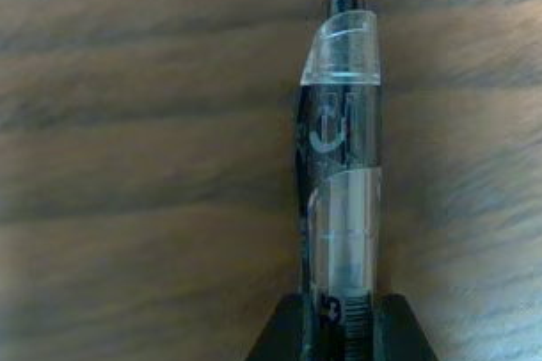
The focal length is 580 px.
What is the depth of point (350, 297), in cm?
8.4
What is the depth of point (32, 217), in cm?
9.6
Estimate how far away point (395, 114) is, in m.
0.10
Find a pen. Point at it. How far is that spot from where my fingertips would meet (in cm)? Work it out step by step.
Where the fingertips would meet: at (333, 327), depth ~ 9.5 cm
Pen: at (340, 86), depth ~ 8.6 cm
Forward = object depth - fingertip depth = 8.6 - 9.5 = -0.9 cm
Right of the fingertips ~ 0.1 cm
Down from the fingertips ~ -3.9 cm
Distance = sqrt(forward**2 + right**2 + down**2) = sqrt((-0.9)**2 + 0.1**2 + (-3.9)**2) = 4.0 cm
